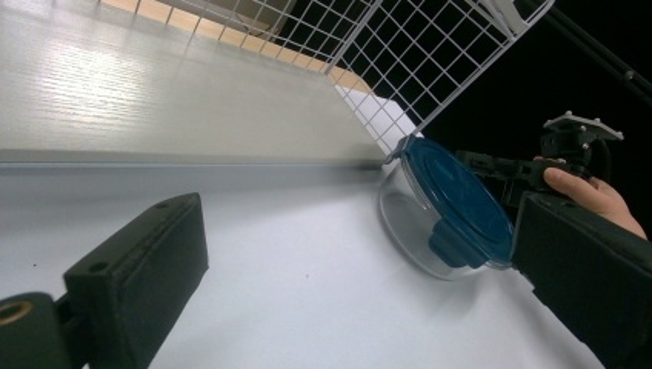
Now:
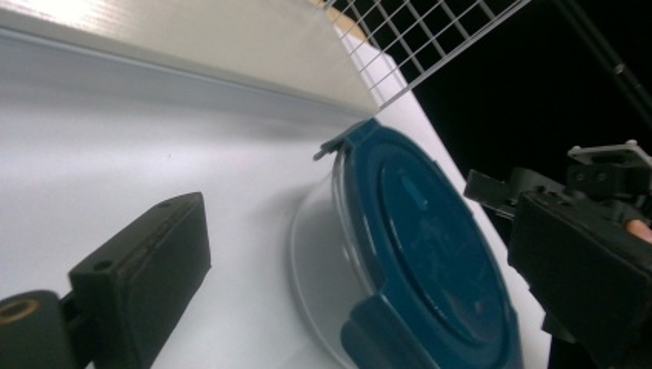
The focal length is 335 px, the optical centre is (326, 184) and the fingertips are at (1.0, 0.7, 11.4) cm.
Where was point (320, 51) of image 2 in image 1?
[324, 115]
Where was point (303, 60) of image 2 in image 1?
[310, 128]
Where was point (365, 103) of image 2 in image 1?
[372, 155]
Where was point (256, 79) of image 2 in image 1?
[269, 157]
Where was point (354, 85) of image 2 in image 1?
[360, 140]
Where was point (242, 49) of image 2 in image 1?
[254, 133]
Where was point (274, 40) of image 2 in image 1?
[282, 116]
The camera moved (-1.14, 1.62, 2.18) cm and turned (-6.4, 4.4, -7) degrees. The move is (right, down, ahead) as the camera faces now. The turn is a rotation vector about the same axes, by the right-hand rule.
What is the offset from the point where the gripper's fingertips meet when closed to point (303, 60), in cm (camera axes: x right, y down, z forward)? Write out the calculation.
Match in image 1: (310, 128)
Lens distortion: small
With the camera's turn undone = (310, 128) rotated by (6.4, -4.4, 7) degrees = (293, 85)
Parallax in y = 85 - 60 = 25 px
Pixels from centre = 85 - 184 = -99 px
Depth = (focal length × move down - pixels from centre × move ahead) / parallax = (335 × 1.62 - (-99) × 2.18) / 25 = (542.7 - (-215.82)) / 25 = 758.52 / 25 = 30.3 cm
Right of the camera = (x - centre x) × depth / focal length = (303 - 326) × 30.3 / 335 = -2.1 cm
Down from the camera = (y - centre y) × depth / focal length = (60 - 184) × 30.3 / 335 = -11.2 cm
From the fingertips = (right, down, depth) - fingertips = (-2.1, -11.2, 30.3) - (1.0, 0.7, 11.4) = (-3.1, -11.9, 18.9) cm
If I closed now, would that point be between the fingertips? no
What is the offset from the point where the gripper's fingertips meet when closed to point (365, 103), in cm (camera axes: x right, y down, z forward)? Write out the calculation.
Match in image 1: (372, 155)
Lens distortion: small
With the camera's turn undone = (372, 155) rotated by (6.4, -4.4, 7) degrees = (352, 122)
Parallax in y = 122 - 103 = 19 px
Pixels from centre = 122 - 184 = -62 px
Depth = (focal length × move down - pixels from centre × move ahead) / parallax = (335 × 1.62 - (-62) × 2.18) / 19 = (542.7 - (-135.16)) / 19 = 677.86 / 19 = 35.7 cm
Right of the camera = (x - centre x) × depth / focal length = (365 - 326) × 35.7 / 335 = 4.2 cm
Down from the camera = (y - centre y) × depth / focal length = (103 - 184) × 35.7 / 335 = -8.6 cm
From the fingertips = (right, down, depth) - fingertips = (4.2, -8.6, 35.7) - (1.0, 0.7, 11.4) = (3.2, -9.3, 24.3) cm
If I closed now, would that point be between the fingertips? no
